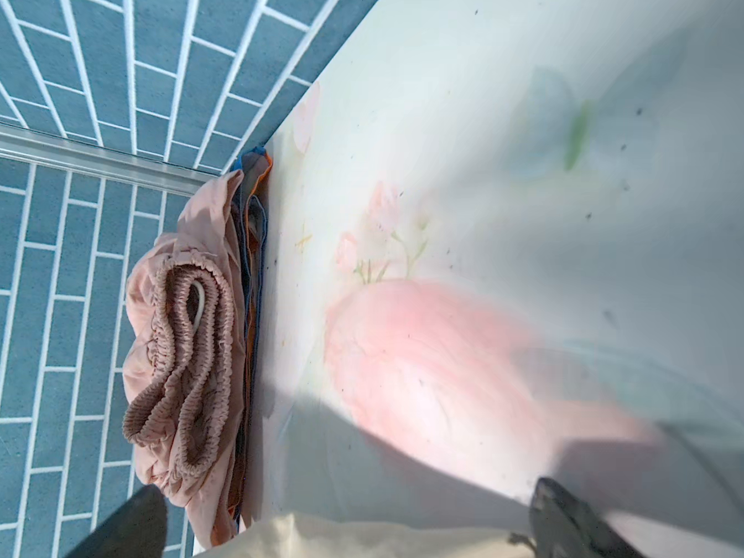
lens-to-beige cloth at column 183, row 367 distance - 293 mm
TCP lateral offset to the beige cloth at column 183, row 367 - Left: 121 mm
